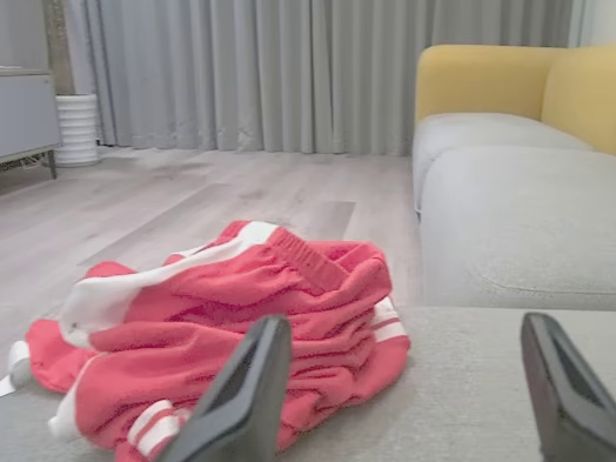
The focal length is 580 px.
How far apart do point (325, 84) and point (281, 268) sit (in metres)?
3.65

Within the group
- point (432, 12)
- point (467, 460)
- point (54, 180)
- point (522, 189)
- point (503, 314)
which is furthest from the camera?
point (432, 12)

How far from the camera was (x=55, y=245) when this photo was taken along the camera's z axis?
6.543 feet

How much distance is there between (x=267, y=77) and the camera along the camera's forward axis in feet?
12.69

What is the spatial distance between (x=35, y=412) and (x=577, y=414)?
1.244 feet

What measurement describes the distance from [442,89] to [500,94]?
0.940 feet

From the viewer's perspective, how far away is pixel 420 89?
294.2cm

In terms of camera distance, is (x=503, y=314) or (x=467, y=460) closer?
(x=467, y=460)

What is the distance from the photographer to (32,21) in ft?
11.22

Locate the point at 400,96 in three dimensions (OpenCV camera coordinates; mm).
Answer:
(602, -864, 3767)

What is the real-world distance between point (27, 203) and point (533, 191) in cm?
217.9

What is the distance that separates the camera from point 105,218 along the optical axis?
230.6 centimetres

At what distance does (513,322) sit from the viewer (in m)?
0.45

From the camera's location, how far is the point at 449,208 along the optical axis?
1043 millimetres

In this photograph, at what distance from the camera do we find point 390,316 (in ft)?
1.27

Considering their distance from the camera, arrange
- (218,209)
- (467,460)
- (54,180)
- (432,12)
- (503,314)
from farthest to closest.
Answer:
(432,12) > (54,180) > (218,209) > (503,314) > (467,460)

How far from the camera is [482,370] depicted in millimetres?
363

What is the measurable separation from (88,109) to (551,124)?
239.0cm

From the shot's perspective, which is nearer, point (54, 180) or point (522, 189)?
point (522, 189)

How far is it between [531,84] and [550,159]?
1624 millimetres

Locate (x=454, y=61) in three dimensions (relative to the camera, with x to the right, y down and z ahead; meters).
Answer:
(0.723, -0.835, 2.846)

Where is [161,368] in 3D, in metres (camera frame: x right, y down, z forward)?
(-0.068, 0.065, 0.280)
